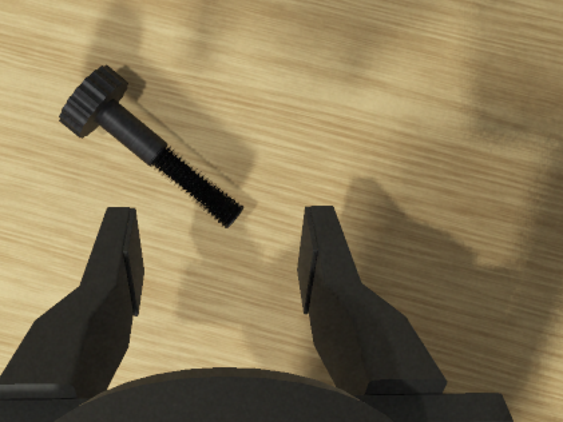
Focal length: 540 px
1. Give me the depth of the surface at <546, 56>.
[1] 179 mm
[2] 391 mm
1
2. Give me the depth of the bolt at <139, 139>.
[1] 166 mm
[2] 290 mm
1
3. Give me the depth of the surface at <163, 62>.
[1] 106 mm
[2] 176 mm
2
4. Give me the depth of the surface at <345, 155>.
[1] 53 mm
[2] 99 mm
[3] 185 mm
3
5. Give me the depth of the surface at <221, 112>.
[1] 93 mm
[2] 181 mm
2
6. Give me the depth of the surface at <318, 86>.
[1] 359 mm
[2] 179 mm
2
